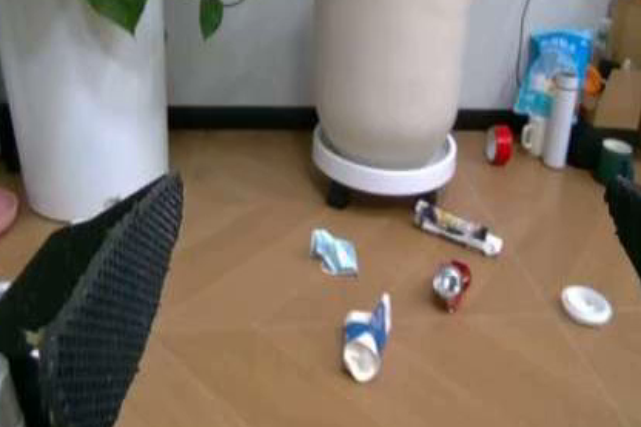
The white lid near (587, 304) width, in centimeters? 10.0 cm
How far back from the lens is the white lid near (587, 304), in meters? 0.997 m
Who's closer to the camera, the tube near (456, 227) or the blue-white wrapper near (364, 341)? The blue-white wrapper
